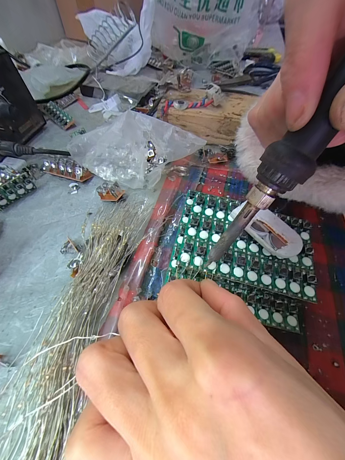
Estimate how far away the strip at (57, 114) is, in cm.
29.0
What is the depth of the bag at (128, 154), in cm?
21.8
